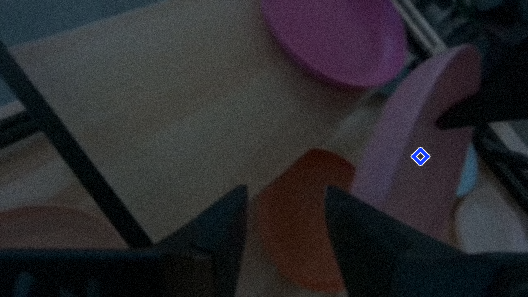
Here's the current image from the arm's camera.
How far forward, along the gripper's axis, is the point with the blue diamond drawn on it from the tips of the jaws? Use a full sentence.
Along where the gripper points, the separation between its tips and the point with the blue diamond drawn on it is 0.132 m.
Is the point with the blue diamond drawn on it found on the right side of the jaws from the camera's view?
yes
